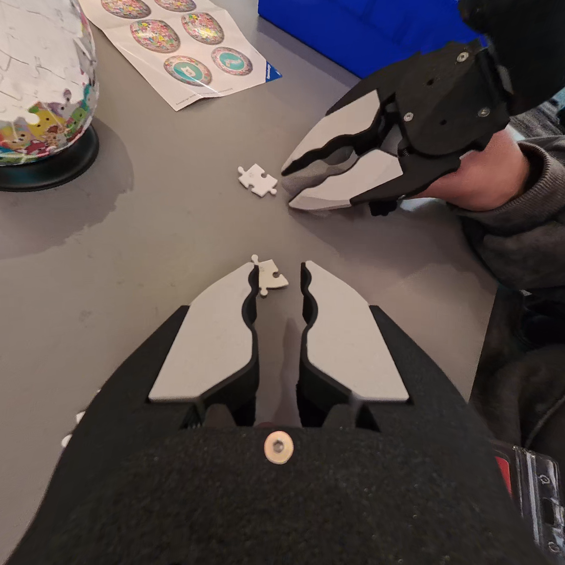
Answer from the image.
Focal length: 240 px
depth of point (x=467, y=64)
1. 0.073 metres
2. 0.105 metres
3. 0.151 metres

3

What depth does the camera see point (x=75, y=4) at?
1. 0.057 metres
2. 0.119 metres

2

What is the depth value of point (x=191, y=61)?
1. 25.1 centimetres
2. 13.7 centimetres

1

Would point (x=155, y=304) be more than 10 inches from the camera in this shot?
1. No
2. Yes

1

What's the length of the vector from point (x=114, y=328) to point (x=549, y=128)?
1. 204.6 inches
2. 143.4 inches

2

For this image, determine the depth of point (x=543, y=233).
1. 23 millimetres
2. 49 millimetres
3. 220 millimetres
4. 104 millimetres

3

